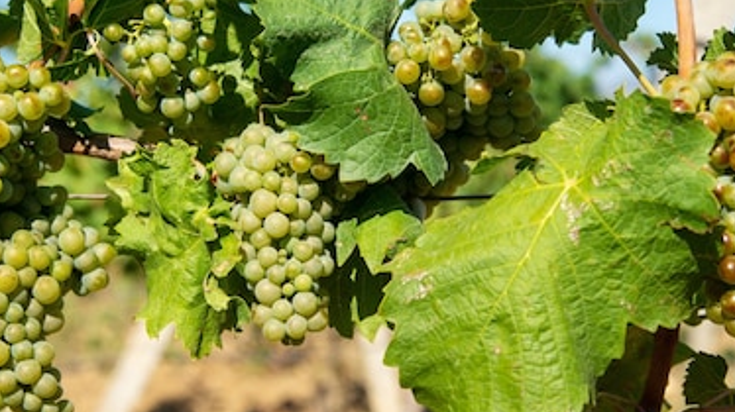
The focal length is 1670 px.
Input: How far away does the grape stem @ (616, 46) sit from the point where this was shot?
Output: 28.7 in
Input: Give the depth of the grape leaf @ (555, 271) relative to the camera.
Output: 26.0 in
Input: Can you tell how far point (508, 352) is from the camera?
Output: 26.0 in
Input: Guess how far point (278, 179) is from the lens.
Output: 28.7 in
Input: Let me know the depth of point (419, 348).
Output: 26.3 in
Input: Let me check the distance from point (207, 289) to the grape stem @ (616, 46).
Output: 8.3 in
